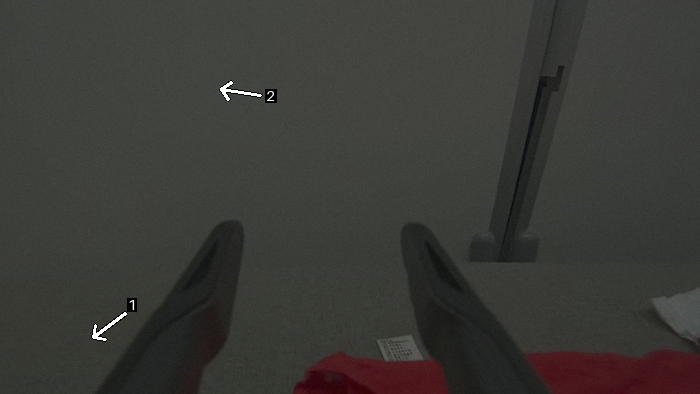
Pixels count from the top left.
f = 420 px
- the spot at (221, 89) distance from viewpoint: 580 mm.
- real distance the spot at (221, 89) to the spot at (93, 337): 383 mm.
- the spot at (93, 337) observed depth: 294 mm.
